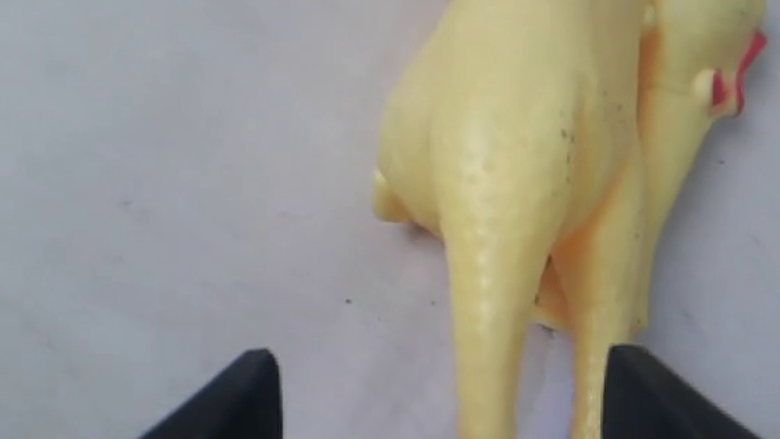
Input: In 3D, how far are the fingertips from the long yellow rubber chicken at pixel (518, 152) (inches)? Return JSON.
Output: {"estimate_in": 2.6}
